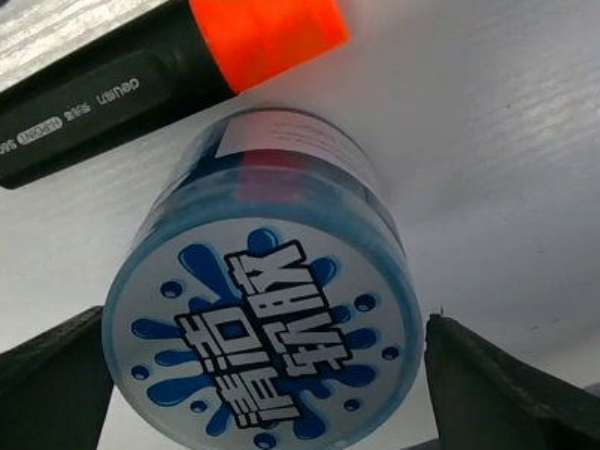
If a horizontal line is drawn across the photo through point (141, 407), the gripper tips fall above it.
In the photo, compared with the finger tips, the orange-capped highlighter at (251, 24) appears higher.
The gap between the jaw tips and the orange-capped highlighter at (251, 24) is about 7.3cm.
